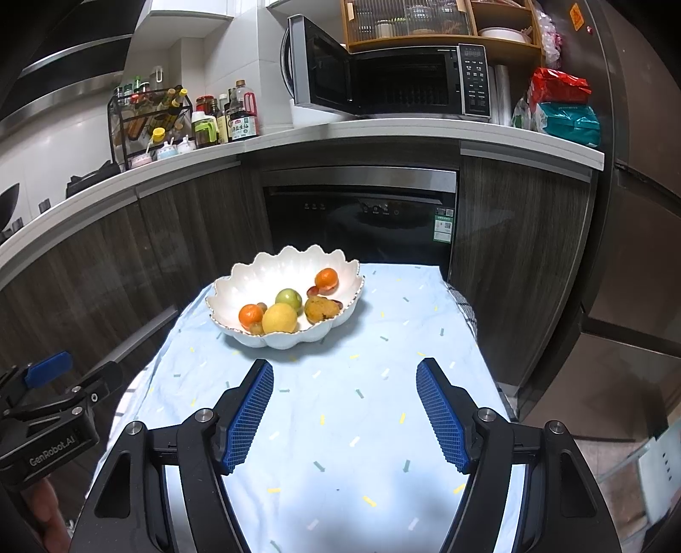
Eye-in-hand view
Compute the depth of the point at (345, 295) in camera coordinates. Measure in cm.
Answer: 48.1 cm
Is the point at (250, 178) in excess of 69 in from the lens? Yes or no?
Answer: no
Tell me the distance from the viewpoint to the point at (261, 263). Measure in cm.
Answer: 54.2 cm
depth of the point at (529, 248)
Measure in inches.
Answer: 19.2 in
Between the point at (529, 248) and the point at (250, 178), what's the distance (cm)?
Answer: 82.6 cm
